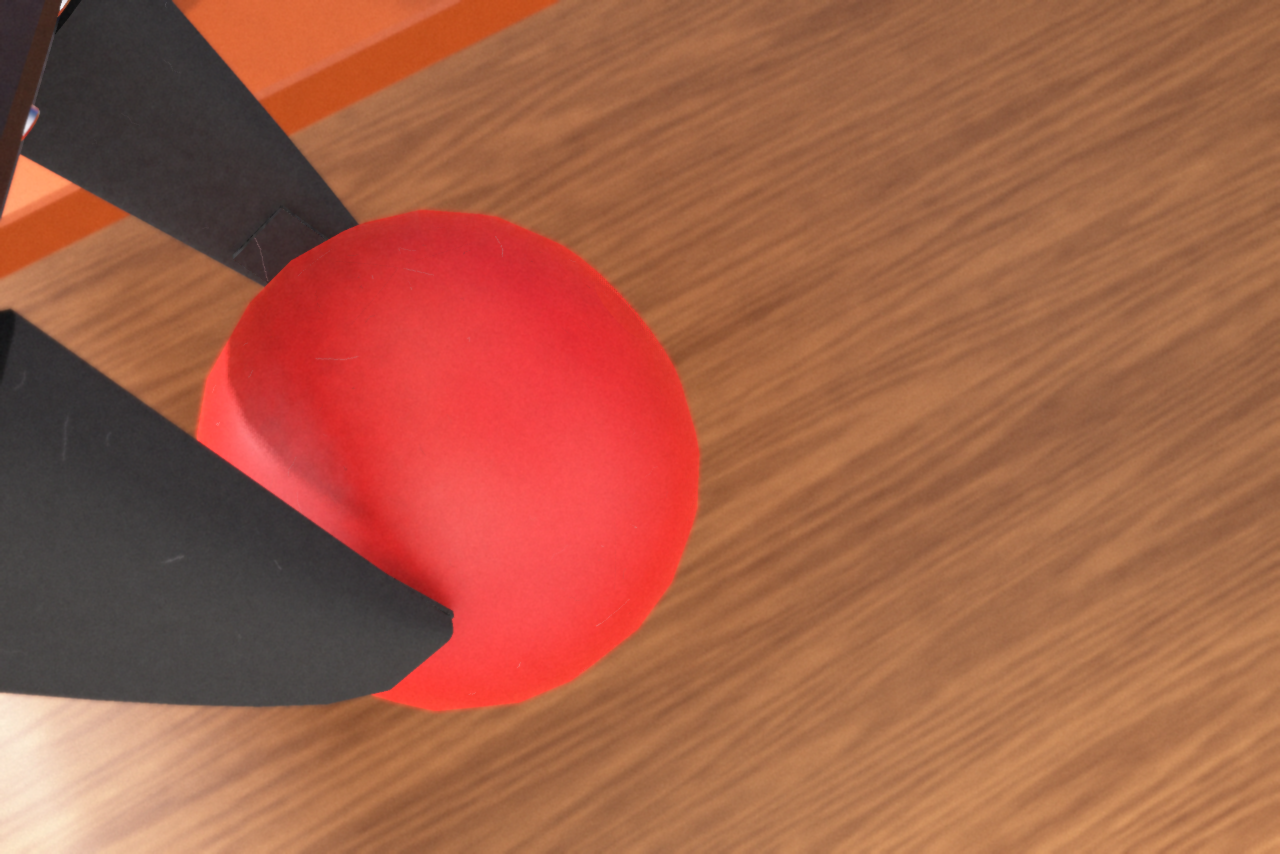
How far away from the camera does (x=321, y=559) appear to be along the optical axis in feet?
0.476

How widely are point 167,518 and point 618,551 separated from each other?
0.221ft

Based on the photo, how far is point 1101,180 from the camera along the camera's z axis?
3.802 feet

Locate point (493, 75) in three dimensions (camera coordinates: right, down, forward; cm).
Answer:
(-13.2, -31.8, 121.1)

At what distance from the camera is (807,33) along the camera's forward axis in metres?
1.216

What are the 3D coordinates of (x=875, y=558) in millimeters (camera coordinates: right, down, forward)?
(186, 104, 1057)

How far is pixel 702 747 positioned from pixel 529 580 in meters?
0.874

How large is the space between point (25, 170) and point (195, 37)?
0.284 meters

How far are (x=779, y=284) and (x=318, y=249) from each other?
0.967 m

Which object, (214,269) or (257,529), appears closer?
(257,529)

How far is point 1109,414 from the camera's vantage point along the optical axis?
3.576 ft

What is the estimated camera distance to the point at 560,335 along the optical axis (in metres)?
0.175

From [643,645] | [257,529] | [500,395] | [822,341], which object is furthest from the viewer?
[822,341]

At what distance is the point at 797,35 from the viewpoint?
1.216m

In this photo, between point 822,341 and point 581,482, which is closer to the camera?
point 581,482

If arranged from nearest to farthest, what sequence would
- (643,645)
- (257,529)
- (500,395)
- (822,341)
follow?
(257,529), (500,395), (643,645), (822,341)

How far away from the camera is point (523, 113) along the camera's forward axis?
1.198 m

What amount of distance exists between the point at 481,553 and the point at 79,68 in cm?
9.4

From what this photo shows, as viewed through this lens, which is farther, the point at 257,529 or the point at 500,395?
the point at 500,395

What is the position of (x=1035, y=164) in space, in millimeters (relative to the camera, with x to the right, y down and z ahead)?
(344, -228, 1166)

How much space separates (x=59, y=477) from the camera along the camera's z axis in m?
0.115

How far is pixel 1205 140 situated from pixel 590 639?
3.740 feet

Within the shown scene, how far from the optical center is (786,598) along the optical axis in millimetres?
1049
